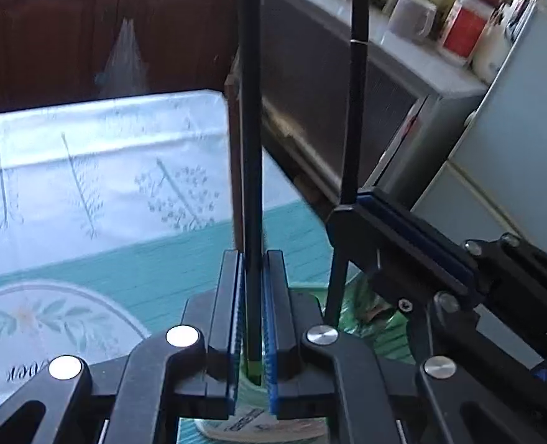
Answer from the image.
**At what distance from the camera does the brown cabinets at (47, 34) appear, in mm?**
roughly 661 millimetres

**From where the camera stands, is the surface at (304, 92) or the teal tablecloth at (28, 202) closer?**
the teal tablecloth at (28, 202)

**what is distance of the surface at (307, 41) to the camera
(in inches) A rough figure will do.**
roughly 30 inches

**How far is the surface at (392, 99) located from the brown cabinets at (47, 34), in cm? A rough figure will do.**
roughly 75 centimetres

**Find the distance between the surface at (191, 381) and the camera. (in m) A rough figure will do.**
roughly 0.07 metres

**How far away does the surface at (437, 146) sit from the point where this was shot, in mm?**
roughly 679 millimetres

